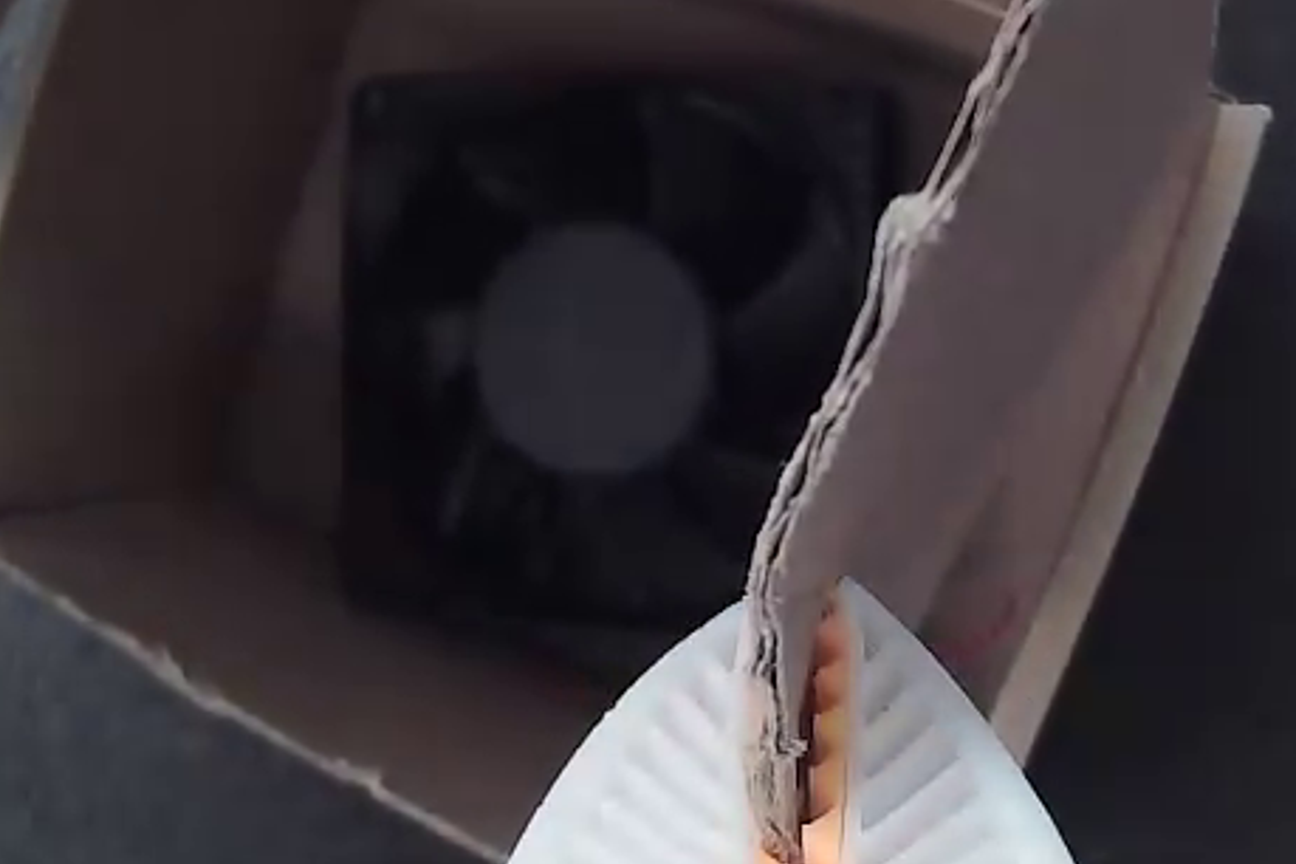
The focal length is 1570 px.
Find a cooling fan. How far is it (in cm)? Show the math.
Position in the image: (591, 337)
Edge pixels: (615, 628), (620, 80)
Size in pixels = √((620 − 615)² + (628 − 80)²) = 548 px
Real size ≈ 9.0 cm
Depth = focal length × real size / size in pixels = 1570 × 9.0 / 548 = 25.8 cm
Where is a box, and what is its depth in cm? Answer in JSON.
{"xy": [162, 213], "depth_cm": 25.2}
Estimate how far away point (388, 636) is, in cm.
25.8
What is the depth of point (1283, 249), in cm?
25.9
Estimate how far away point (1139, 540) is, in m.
0.265
